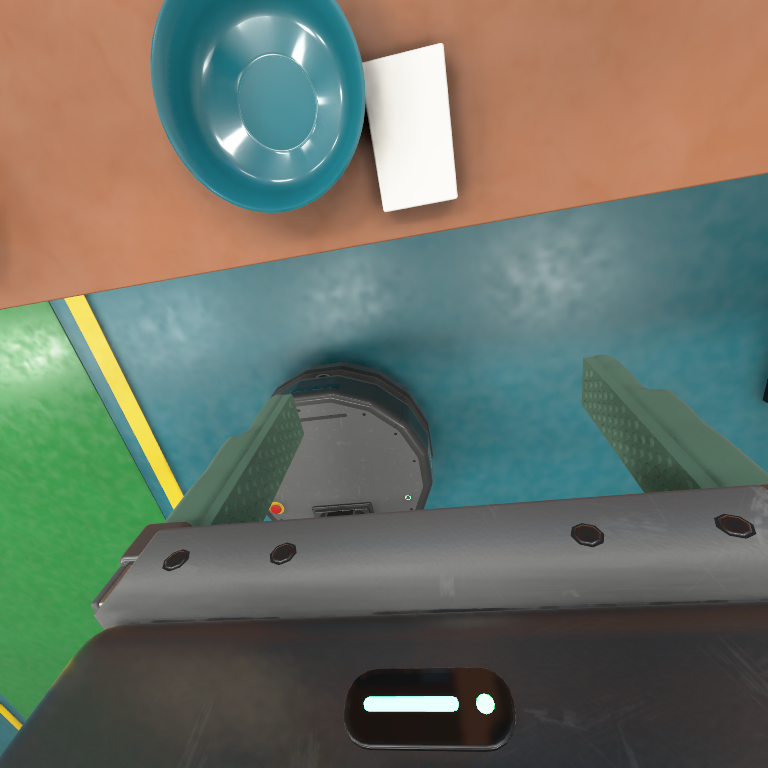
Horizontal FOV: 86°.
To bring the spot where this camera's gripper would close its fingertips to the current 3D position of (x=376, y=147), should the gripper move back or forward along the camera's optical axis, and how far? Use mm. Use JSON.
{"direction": "forward", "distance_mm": 152}

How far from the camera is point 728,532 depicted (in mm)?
60

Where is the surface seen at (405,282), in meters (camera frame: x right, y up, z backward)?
(0.060, 0.285, -1.158)

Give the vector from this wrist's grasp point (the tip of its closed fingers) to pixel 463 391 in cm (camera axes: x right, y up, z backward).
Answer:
(23.0, -1.8, -113.1)

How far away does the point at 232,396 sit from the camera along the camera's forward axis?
4.517 ft

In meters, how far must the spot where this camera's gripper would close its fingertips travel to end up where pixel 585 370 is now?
0.06

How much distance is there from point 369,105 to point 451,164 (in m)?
0.07

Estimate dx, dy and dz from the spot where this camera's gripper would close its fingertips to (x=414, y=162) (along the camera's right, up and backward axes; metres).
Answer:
(0.004, 0.176, -0.154)

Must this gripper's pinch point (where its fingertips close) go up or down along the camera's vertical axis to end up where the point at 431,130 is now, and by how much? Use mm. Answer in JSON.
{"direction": "up", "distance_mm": 194}

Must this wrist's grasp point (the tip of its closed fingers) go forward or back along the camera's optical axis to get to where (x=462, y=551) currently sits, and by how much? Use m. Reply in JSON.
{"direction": "back", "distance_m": 0.097}

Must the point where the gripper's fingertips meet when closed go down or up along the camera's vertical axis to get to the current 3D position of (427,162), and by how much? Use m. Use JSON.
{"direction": "up", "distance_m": 0.175}

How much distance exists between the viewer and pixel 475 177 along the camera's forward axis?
33.9 centimetres

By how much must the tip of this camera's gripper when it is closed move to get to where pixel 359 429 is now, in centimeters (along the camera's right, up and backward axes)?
(-8.4, -11.5, -92.9)

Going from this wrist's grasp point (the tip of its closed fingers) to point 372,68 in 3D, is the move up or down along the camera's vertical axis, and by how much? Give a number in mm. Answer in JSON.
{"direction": "up", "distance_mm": 230}

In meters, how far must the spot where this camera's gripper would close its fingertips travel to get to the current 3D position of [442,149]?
0.24

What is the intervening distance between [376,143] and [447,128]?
54 millimetres

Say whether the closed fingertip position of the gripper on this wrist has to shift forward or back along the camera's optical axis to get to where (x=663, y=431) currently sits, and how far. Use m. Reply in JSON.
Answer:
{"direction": "back", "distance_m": 0.058}

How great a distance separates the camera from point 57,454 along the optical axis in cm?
155.3

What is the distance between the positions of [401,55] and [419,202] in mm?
95

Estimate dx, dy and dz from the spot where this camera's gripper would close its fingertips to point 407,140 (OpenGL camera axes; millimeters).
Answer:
(-2, 189, -148)
